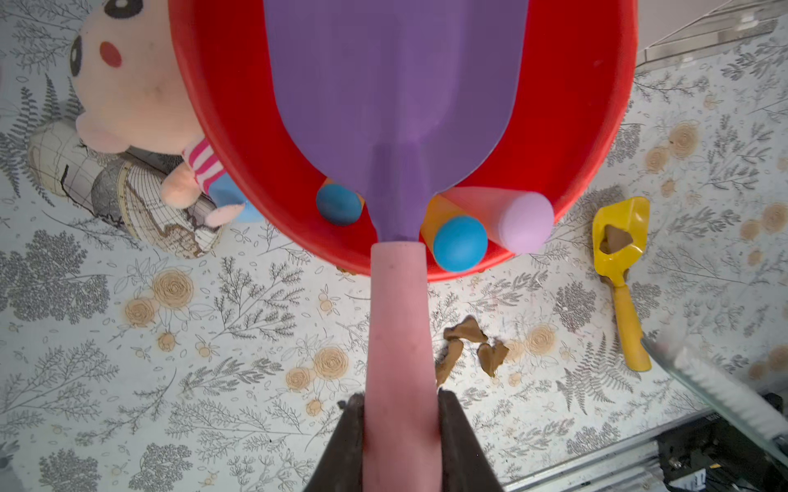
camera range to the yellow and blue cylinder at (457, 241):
0.120 m.
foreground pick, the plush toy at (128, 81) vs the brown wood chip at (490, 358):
The plush toy.
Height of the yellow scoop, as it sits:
0.032 m.
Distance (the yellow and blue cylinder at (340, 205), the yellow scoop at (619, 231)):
0.350 m.
